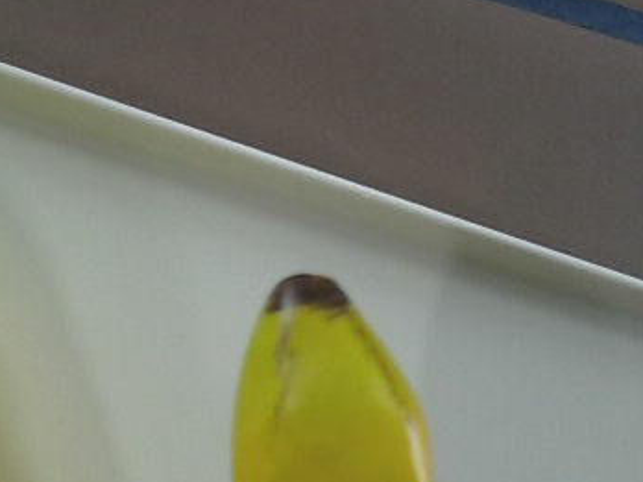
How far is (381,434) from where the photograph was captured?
0.130 m

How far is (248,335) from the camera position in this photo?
0.702ft

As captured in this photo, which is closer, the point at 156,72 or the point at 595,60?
the point at 156,72

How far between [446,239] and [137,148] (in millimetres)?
82

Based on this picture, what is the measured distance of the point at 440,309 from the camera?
0.224m

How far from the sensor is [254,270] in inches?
8.51

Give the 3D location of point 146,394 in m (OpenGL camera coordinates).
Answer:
(-0.042, -0.037, -0.207)

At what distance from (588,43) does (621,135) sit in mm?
28

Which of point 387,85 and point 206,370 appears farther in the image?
point 387,85

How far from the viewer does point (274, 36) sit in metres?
0.227

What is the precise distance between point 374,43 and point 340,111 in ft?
0.070

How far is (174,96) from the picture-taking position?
0.220m

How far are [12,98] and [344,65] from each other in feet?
0.281

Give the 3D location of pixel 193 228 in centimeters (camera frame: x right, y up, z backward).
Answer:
(-3.2, 0.3, -21.5)

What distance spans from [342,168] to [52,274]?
0.078m

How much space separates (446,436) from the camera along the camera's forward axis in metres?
0.220

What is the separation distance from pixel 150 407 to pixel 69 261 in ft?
0.133

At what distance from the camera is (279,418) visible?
123 millimetres

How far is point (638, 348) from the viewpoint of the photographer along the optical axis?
23.2cm

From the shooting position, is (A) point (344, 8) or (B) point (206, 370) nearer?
(B) point (206, 370)

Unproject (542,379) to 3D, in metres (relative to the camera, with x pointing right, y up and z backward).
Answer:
(0.058, -0.036, -0.227)
